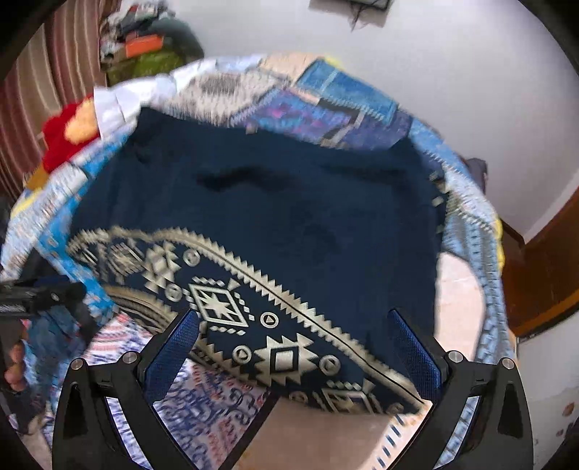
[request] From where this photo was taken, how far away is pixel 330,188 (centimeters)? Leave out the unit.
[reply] 19.8
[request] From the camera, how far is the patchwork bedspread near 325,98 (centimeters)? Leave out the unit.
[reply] 45.2
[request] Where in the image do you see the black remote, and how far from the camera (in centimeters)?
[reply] Not visible.
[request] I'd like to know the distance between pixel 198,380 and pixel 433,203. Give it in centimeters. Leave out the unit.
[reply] 26.2
